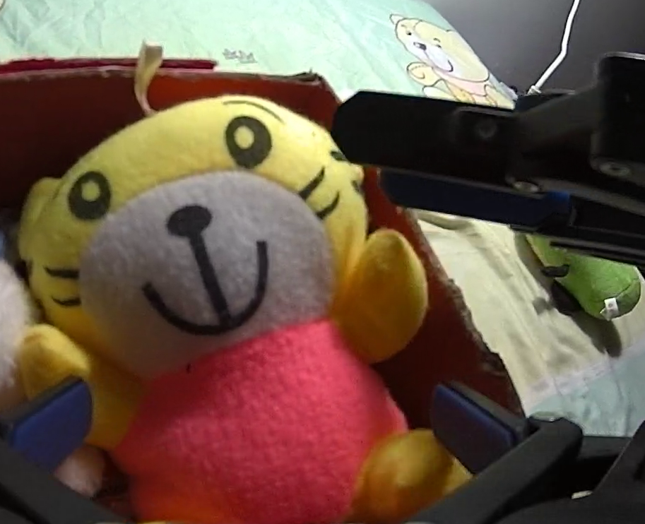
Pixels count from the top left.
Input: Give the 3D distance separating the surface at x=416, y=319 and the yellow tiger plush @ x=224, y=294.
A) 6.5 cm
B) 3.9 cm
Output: A) 6.5 cm
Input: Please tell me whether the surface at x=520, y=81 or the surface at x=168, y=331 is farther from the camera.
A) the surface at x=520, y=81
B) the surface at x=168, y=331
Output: A) the surface at x=520, y=81
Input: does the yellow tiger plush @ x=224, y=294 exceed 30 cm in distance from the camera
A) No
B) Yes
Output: A) No
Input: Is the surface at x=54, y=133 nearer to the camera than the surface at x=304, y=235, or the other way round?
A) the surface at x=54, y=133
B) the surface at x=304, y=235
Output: B) the surface at x=304, y=235
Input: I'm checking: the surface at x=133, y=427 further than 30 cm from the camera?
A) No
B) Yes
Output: A) No
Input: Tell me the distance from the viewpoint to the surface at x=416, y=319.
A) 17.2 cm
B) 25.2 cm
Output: A) 17.2 cm
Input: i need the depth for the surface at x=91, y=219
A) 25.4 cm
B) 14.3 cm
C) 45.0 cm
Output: B) 14.3 cm
